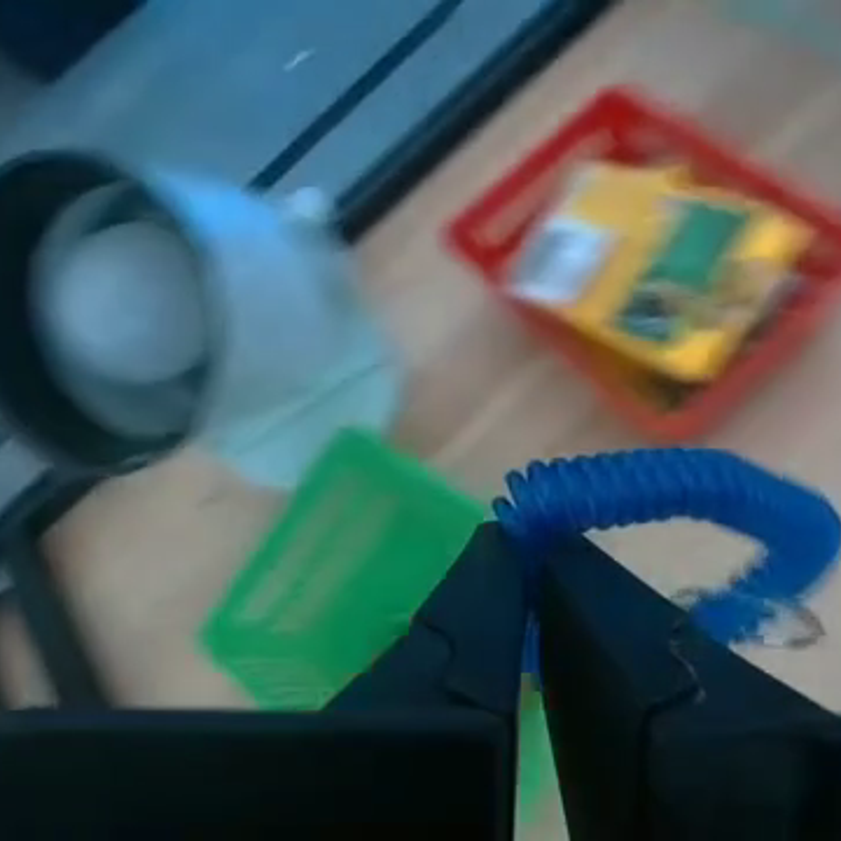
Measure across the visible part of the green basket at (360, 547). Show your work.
Real size ≈ 11.5 cm
Edges: (253, 695), (419, 463)
Size in the image = √((419 - 253)² + (695 - 463)²) = 285 px
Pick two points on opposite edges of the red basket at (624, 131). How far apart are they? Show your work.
Real size ≈ 10.9 cm
Edges: (562, 351), (746, 162)
Size in the image = √((746 - 562)² + (351 - 162)²) = 264 px
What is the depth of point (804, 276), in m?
0.300
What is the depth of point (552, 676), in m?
0.088
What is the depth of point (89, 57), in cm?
234.9
